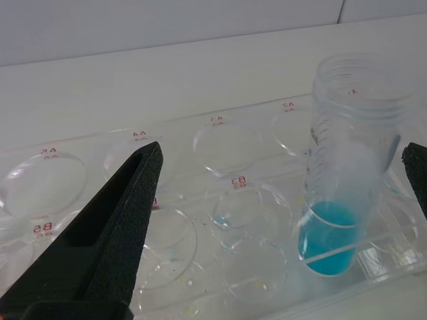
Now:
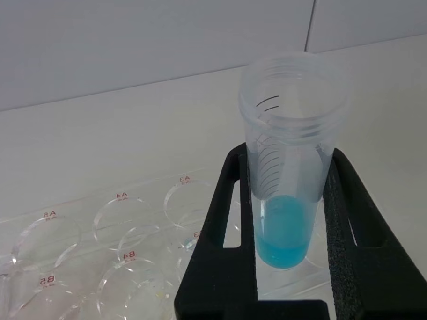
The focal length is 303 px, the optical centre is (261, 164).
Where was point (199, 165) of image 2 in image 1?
[231, 106]
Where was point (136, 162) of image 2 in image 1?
[155, 99]
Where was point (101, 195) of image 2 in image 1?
[113, 133]
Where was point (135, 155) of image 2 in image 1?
[154, 91]
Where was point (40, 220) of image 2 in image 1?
[34, 158]
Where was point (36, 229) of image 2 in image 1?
[31, 169]
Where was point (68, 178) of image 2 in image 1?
[72, 112]
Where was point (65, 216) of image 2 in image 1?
[67, 155]
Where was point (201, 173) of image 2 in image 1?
[234, 115]
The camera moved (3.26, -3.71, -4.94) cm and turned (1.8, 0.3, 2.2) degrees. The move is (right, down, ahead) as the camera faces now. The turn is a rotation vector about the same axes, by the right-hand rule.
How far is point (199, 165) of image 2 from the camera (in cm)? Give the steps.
Match in image 1: (231, 106)
Lens distortion: small
Without the rotation = (231, 106) rotated by (-1.8, -0.3, -2.2) degrees = (228, 117)
Shift in y = 117 - 165 = -48 px
Pixels from centre = 117 - 164 = -47 px
Depth = (focal length * move down - pixels from centre * move ahead) / shift = (303 * (-3.71) - (-47) * (-4.94)) / (-48) = (-1124.13 - 232.18) / (-48) = -1356.31 / (-48) = 28.3 cm
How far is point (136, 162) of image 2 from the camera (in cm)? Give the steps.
Match in image 1: (155, 99)
Lens distortion: small
Without the rotation = (155, 99) rotated by (-1.8, -0.3, -2.2) degrees = (152, 113)
Shift in y = 113 - 162 = -49 px
Pixels from centre = 113 - 164 = -51 px
Depth = (focal length * move down - pixels from centre * move ahead) / shift = (303 * (-3.71) - (-51) * (-4.94)) / (-49) = (-1124.13 - 251.94) / (-49) = -1376.07 / (-49) = 28.1 cm
